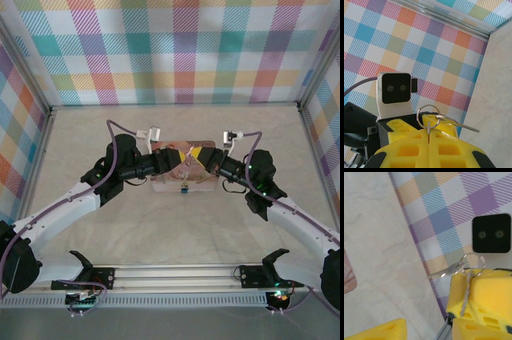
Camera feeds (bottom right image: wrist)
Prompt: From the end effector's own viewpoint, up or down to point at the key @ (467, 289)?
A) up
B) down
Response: A

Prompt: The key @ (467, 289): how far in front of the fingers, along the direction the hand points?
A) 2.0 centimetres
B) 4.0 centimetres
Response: A

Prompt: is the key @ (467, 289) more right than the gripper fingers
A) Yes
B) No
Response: A

